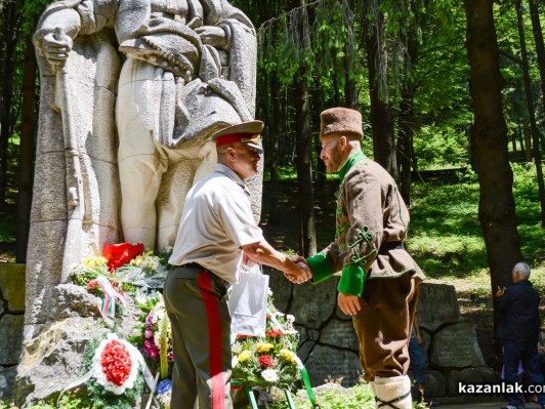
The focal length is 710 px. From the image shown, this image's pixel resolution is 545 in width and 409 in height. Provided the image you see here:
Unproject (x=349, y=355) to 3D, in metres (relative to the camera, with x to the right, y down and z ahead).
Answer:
(1.06, 2.06, 9.79)

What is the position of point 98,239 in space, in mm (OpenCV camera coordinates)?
(-1608, 322, 6600)

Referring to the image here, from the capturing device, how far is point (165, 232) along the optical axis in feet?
22.3

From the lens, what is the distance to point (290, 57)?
1122 cm

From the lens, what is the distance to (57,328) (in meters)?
5.70

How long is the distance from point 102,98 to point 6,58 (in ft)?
37.1

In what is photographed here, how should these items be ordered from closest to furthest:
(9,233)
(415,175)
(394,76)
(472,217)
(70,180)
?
(70,180) < (394,76) < (9,233) < (472,217) < (415,175)

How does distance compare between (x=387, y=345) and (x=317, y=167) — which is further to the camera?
(x=317, y=167)

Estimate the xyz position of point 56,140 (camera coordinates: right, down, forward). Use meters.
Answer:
(-1.99, -0.58, 6.56)

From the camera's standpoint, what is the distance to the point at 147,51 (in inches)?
260

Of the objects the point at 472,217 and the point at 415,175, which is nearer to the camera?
the point at 472,217

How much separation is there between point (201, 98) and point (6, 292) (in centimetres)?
335

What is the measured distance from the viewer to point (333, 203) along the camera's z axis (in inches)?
1054

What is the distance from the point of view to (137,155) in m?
6.63

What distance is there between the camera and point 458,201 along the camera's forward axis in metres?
27.5

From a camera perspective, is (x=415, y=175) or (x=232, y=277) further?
(x=415, y=175)

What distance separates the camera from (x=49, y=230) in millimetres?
6459

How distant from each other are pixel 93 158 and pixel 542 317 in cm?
1070

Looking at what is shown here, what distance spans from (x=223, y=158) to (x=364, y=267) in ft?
3.40

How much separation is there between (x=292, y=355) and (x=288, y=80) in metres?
7.76

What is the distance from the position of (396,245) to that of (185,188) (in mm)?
3241

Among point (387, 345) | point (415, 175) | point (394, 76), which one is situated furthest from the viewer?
point (415, 175)

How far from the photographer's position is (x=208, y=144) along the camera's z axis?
6.57 meters
